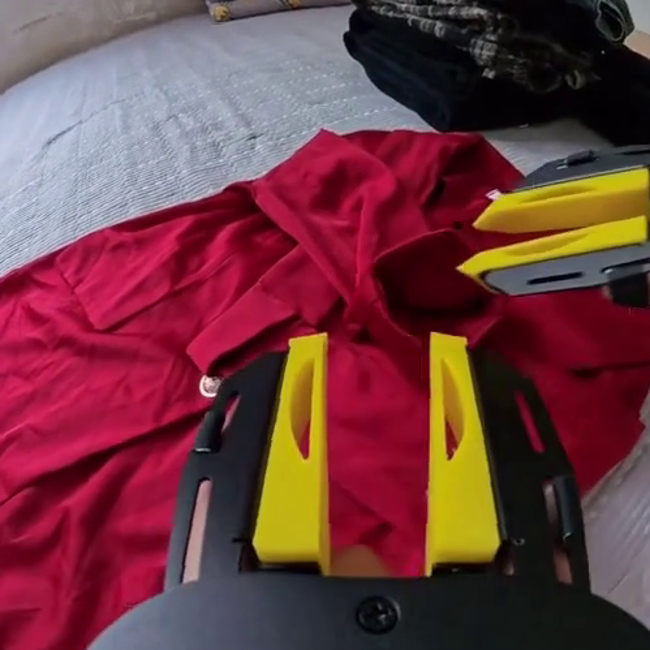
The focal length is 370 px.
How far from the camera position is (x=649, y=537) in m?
0.203

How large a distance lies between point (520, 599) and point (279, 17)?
1.788 meters

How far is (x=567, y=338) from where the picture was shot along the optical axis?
0.905ft

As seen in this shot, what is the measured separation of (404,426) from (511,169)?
40.4cm

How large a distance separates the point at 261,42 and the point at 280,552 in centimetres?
133.8

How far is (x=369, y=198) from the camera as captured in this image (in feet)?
1.290

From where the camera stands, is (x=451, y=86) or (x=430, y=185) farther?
(x=451, y=86)

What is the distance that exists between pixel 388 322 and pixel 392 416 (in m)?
0.072

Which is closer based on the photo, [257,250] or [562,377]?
[562,377]

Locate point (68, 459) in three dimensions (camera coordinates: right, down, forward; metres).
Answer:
(-0.223, 0.111, 0.263)

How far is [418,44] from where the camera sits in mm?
552

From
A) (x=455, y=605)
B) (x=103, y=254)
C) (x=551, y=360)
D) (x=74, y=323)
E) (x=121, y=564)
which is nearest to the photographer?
(x=455, y=605)

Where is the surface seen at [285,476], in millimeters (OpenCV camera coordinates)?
(-9, 33, 77)

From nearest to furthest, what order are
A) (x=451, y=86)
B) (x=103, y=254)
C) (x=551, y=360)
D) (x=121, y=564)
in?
(x=121, y=564) → (x=551, y=360) → (x=103, y=254) → (x=451, y=86)

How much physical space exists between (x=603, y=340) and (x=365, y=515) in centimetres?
25.1

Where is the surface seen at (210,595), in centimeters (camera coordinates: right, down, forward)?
(-2.0, 4.3, 4.9)

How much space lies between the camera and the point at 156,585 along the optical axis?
218mm

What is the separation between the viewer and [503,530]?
59mm

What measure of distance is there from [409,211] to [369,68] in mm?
545

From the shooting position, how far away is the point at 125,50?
3.879ft

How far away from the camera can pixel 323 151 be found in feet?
1.548

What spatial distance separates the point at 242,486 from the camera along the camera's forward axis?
0.075 m

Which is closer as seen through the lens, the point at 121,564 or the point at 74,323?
the point at 121,564
